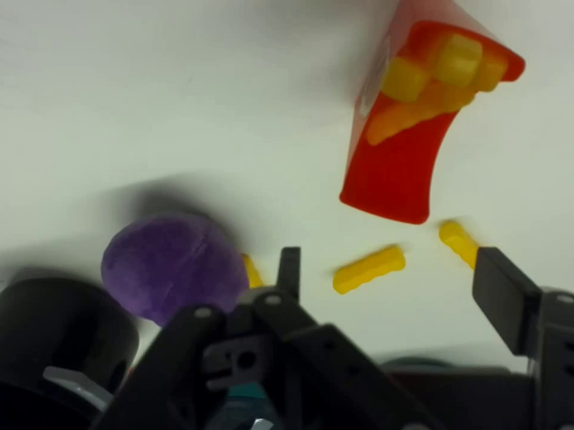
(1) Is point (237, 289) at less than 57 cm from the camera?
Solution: yes
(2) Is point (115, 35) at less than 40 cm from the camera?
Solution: yes
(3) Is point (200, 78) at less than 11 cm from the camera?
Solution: no
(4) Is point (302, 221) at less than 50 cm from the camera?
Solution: yes
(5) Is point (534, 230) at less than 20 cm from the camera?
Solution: no
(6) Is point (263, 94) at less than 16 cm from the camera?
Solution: no
